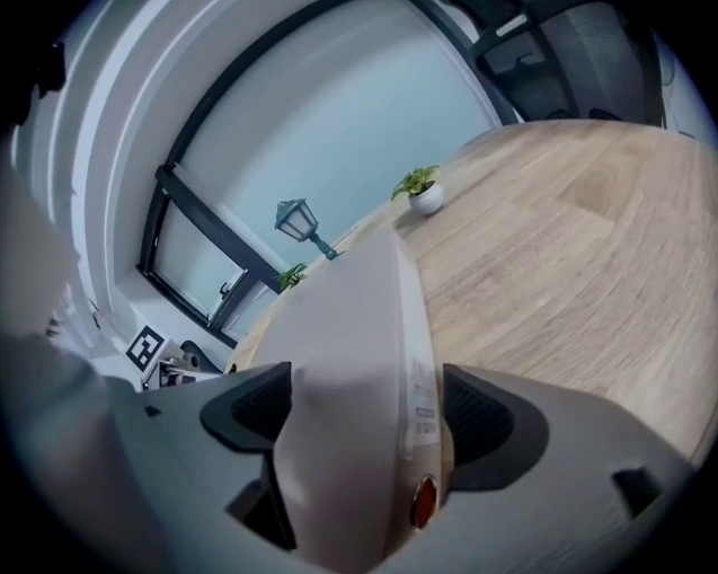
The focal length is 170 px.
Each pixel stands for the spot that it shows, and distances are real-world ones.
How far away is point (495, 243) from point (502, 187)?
12.4 centimetres

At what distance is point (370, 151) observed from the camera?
67.6 centimetres

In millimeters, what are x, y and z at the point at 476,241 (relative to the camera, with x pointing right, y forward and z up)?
(129, 161, 49)

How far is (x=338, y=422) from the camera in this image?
67 mm

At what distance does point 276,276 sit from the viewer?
955 mm

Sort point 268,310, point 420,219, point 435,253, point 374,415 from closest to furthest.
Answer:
point 374,415, point 435,253, point 420,219, point 268,310

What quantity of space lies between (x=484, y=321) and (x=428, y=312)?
0.165 feet

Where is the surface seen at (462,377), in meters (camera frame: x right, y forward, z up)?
(0.045, 0.062, -0.040)

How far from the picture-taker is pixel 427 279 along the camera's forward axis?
180mm

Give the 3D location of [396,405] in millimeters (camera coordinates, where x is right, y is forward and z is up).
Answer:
(16, 63, -51)

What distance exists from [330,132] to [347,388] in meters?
0.950

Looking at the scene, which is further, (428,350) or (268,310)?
(268,310)

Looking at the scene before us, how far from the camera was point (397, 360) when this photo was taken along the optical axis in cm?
7.5

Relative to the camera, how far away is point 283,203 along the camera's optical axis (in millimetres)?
283

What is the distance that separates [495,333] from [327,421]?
119 mm

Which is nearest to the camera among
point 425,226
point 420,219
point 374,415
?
point 374,415

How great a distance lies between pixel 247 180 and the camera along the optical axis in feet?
2.324

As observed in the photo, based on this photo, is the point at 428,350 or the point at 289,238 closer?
the point at 428,350

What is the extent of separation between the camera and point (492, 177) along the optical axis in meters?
0.208

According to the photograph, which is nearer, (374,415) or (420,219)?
(374,415)

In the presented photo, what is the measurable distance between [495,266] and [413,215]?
0.218m

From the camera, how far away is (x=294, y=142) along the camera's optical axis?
631mm

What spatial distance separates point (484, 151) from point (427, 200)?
0.279 meters
